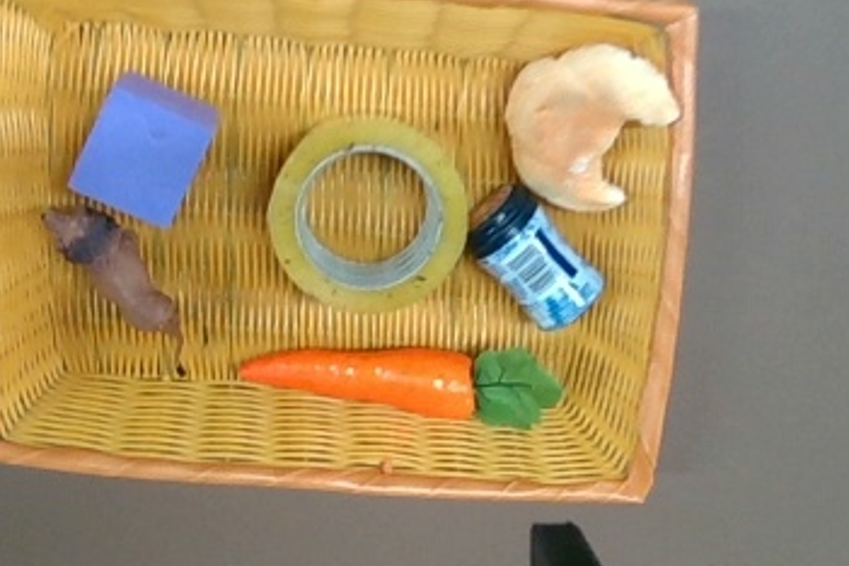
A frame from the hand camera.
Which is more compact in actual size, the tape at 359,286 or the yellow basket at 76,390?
the tape
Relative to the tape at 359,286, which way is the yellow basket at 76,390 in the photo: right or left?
left
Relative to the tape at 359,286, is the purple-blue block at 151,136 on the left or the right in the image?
left
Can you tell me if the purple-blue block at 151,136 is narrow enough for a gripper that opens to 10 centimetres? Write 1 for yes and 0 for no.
1
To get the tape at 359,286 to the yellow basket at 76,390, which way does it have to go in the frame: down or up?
down
